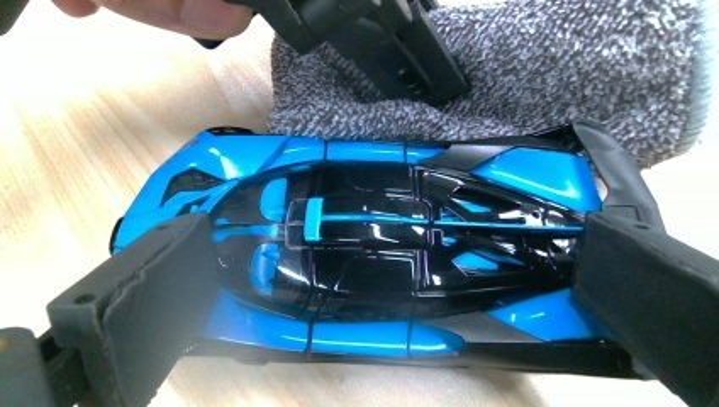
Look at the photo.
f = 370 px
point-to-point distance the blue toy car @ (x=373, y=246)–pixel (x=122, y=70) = 142 millimetres
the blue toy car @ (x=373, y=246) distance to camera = 95 millimetres
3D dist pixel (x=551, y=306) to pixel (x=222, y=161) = 98 millimetres
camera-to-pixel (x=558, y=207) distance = 89 millimetres
